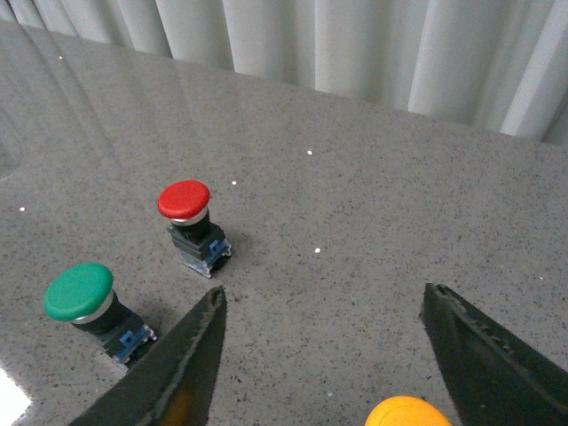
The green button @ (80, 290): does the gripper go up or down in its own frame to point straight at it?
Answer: down
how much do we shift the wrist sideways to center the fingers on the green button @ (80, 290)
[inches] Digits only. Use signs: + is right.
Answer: -5.0
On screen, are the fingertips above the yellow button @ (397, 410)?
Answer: yes
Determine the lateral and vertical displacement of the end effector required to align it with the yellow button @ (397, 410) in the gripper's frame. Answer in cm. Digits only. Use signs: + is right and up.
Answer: [+3.9, -7.4]
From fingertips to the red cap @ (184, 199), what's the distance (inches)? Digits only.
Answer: 6.8
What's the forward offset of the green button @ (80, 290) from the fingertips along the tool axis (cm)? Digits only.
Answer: 7.9
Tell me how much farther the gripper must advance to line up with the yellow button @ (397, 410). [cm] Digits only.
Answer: 1.1
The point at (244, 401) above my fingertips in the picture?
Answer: no
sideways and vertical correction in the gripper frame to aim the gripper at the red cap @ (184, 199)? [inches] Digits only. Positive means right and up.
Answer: [-3.1, -1.8]
